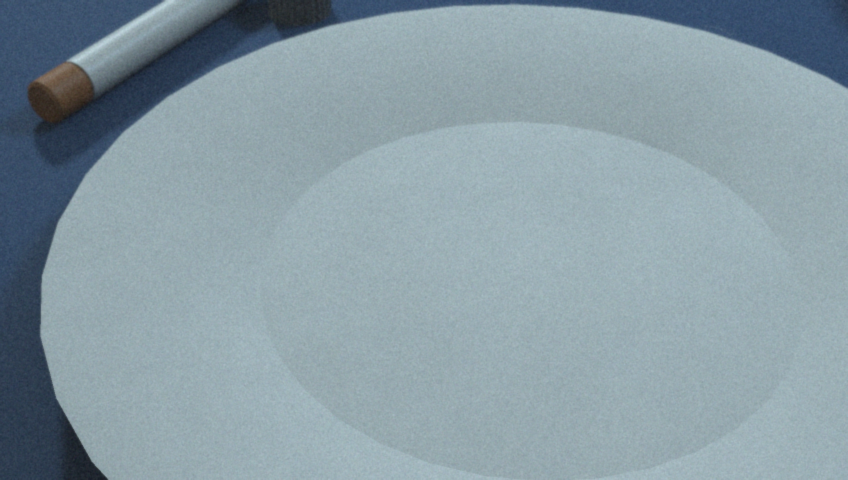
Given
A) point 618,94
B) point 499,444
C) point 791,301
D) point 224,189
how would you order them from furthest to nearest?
point 618,94 → point 224,189 → point 791,301 → point 499,444

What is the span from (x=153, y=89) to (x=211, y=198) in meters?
0.08

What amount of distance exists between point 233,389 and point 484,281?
7.2 cm

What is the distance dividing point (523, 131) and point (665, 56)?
0.178 ft

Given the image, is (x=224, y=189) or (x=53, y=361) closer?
(x=53, y=361)

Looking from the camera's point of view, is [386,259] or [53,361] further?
[386,259]

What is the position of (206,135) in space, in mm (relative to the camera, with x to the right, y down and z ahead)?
(-62, -30, 335)

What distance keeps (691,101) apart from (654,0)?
85mm

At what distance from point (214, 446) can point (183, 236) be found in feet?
0.24

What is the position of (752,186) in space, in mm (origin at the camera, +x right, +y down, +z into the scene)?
(92, -15, 329)

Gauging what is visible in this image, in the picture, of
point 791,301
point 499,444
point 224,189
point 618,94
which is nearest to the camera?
point 499,444

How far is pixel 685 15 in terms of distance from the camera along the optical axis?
41.7 centimetres

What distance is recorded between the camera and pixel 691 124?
13.71 inches

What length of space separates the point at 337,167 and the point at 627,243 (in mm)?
86

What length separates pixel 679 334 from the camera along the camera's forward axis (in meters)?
0.28

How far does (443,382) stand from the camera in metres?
0.27

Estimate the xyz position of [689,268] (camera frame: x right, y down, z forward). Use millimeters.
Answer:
(69, 7, 304)

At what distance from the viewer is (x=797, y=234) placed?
0.31 metres

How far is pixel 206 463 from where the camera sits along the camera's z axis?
9.51 inches

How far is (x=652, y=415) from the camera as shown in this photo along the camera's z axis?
0.26 m

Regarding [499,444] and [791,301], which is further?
[791,301]

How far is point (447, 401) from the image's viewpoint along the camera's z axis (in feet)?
0.88

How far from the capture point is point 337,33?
37.4cm
